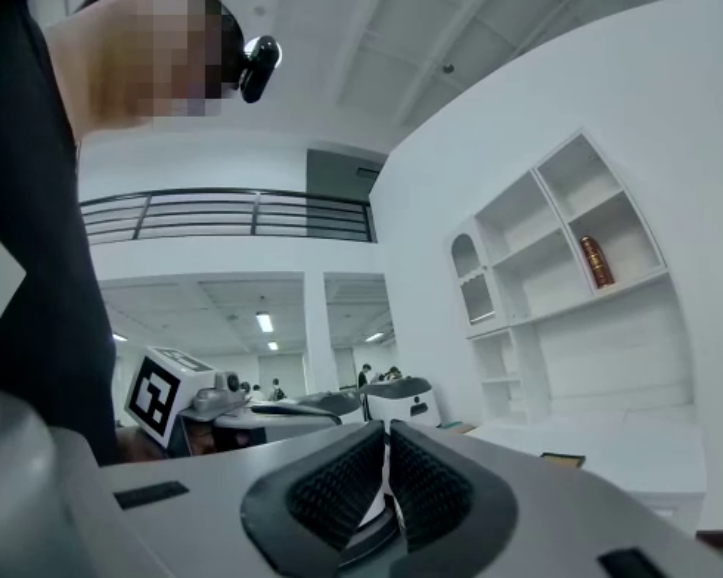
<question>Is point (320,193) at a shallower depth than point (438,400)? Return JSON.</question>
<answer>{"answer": false}</answer>
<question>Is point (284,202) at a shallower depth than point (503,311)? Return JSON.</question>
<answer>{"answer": false}</answer>
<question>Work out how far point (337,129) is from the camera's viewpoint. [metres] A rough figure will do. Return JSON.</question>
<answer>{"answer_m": 3.6}</answer>
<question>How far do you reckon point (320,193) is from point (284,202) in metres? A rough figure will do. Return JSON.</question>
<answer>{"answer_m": 0.6}</answer>
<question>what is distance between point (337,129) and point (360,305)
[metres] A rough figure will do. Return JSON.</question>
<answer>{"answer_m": 3.2}</answer>
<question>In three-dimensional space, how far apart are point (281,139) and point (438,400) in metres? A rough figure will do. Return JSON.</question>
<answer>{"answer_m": 4.6}</answer>
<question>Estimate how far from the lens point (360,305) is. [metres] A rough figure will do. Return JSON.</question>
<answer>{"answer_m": 4.2}</answer>
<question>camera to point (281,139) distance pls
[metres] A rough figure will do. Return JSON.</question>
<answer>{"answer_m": 3.6}</answer>
